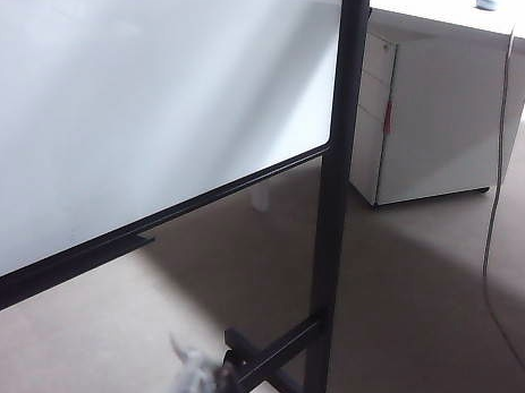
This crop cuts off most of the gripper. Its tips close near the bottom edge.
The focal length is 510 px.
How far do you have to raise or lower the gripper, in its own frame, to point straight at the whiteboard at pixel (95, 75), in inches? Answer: 2.3 in down
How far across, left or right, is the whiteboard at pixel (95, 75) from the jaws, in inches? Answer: 5.5 in to the left
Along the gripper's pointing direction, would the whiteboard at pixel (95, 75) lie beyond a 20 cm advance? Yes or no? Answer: yes
